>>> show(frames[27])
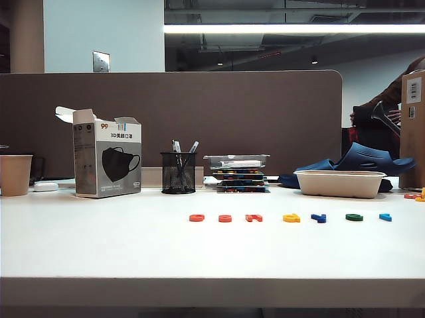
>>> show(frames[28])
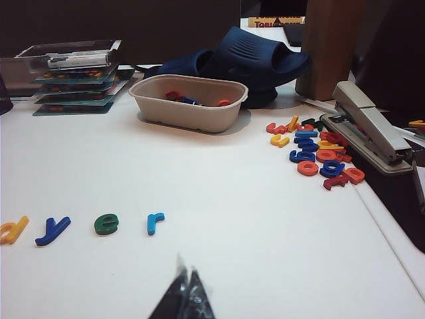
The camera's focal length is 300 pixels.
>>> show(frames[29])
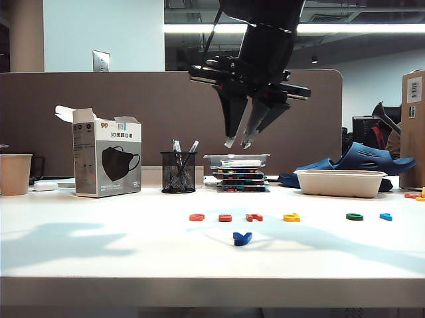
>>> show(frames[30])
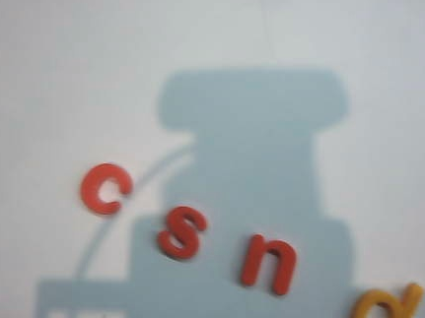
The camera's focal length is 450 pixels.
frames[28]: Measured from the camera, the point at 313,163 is 37.8 cm away.
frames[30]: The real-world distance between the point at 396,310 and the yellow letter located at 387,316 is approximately 0.6 cm.
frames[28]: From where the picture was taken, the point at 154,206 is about 32.5 cm away.
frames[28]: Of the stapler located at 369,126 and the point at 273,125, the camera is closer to the stapler located at 369,126.
